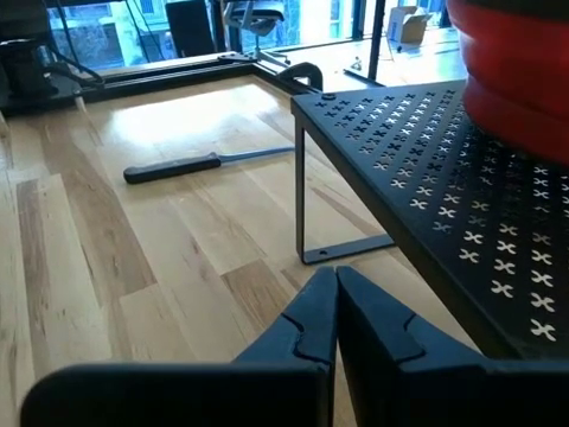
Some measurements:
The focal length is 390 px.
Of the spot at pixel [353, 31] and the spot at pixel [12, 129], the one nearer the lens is the spot at pixel [12, 129].
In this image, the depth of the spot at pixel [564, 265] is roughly 12 centimetres.
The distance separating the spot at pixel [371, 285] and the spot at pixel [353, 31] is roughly 413 centimetres.
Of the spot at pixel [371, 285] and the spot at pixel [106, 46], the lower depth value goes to the spot at pixel [371, 285].
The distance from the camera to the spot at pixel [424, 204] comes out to 15 centimetres.
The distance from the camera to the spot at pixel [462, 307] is 11 centimetres.
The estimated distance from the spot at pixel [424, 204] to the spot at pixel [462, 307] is 5 centimetres.
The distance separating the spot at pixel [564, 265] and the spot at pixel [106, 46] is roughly 364 centimetres.
